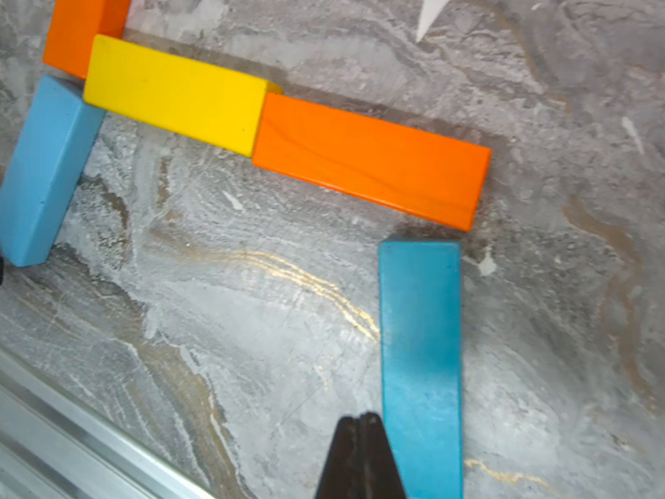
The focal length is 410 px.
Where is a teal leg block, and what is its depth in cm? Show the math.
Location: (422, 370)
Endpoints: (381, 374), (461, 372)
Span in the image = √((461 - 381)² + (374 - 372)²) = 80 px
Physical span ≈ 3.0 cm
Depth = focal length · physical span / span in the image = 410 · 3.0 / 80 = 15.4 cm
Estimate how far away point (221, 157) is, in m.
0.19
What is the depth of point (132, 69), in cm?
18.0
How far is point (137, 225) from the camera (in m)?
0.20
